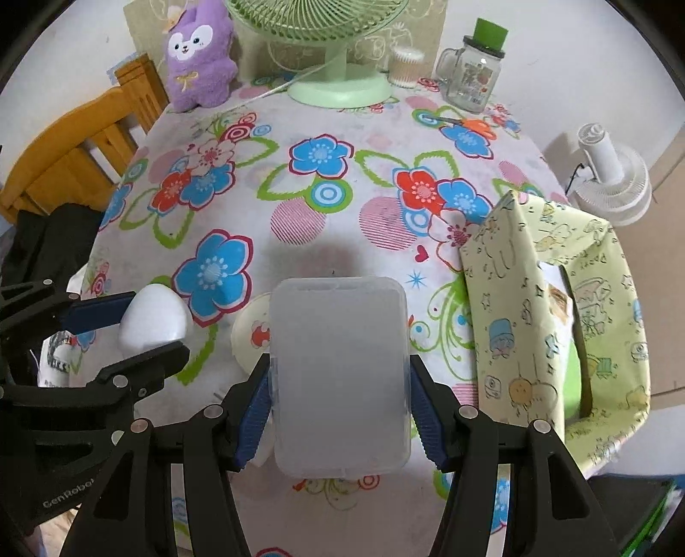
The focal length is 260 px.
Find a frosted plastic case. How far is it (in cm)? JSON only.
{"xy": [341, 373], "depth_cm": 10.0}
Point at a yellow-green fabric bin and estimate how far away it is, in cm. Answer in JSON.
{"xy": [548, 326], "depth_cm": 11.3}
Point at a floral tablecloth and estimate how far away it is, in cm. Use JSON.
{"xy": [300, 240], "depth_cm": 23.6}
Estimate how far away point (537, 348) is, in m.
0.118
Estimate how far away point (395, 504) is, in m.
0.158
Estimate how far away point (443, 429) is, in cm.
6.8
